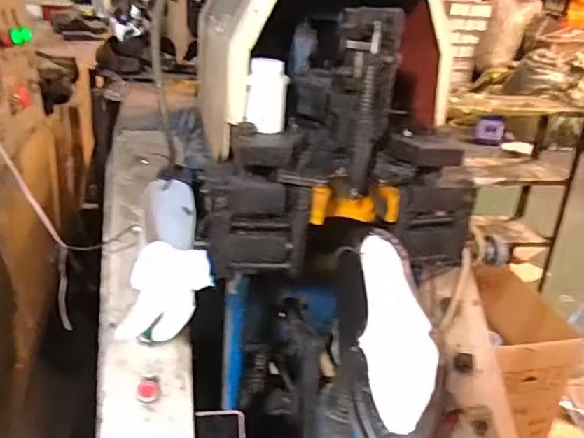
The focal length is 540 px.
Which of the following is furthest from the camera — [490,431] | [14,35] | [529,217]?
[529,217]

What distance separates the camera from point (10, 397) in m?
0.930

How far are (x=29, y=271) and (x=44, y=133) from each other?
1.207ft

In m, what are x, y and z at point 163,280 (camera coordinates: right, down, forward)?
(-0.165, 0.080, 0.689)

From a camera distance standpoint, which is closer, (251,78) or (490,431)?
(251,78)

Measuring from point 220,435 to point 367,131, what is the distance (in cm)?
53.7

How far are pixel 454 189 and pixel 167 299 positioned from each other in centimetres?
41.2

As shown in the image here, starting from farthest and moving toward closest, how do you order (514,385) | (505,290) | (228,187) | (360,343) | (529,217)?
(529,217) > (505,290) > (514,385) > (228,187) > (360,343)

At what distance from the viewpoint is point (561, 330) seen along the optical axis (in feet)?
4.297

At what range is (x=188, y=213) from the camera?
33.77 inches

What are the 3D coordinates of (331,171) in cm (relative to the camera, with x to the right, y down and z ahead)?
(5.4, -6.5, 73.4)

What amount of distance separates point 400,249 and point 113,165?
60.8cm

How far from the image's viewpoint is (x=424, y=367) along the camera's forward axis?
48.3 centimetres

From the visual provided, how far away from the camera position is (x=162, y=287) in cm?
68.7

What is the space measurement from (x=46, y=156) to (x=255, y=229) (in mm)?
828

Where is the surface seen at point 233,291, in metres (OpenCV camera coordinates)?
(-0.083, 0.103, 0.766)

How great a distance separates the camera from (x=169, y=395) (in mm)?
803

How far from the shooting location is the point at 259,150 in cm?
65.4

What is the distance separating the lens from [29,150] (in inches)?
44.43

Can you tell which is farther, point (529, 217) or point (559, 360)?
point (529, 217)

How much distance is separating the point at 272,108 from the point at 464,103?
1.135 m

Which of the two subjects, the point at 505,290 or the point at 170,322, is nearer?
the point at 170,322

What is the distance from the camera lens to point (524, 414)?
1.246m
